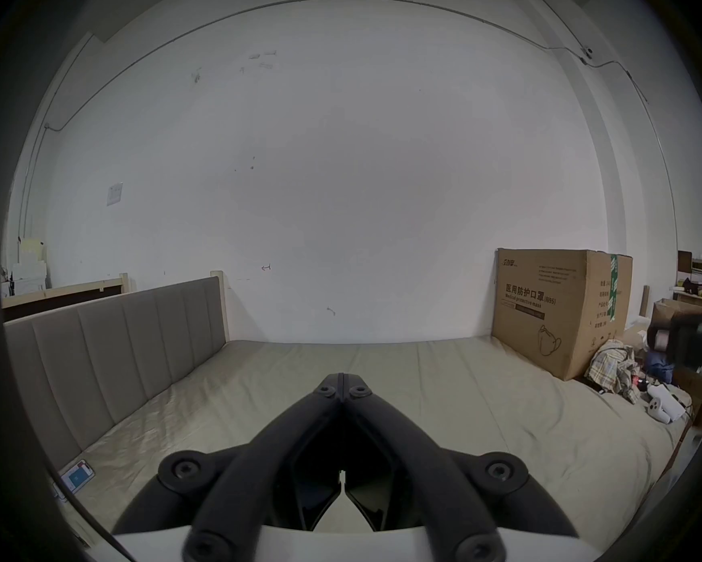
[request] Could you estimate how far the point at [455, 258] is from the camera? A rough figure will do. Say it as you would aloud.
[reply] one thousand one hundred twenty-one millimetres
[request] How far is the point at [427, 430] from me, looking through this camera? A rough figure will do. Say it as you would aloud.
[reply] four hundred ninety-eight millimetres
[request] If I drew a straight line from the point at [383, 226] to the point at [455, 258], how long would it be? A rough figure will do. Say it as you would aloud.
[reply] four hundred twenty millimetres
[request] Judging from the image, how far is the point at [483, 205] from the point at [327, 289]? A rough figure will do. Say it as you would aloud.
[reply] nine hundred sixty-seven millimetres
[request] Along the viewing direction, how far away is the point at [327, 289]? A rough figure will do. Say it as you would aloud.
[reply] one thousand one hundred thirty-five millimetres
